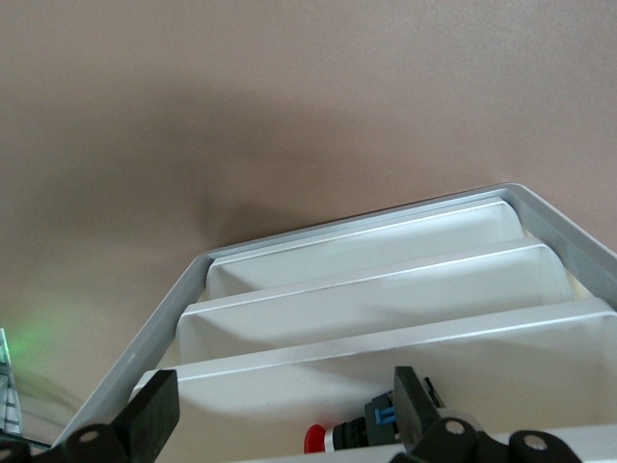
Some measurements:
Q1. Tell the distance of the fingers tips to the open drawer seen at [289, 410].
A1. 54 mm

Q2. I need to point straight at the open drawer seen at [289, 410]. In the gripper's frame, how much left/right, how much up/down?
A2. left 2 mm, down 38 mm

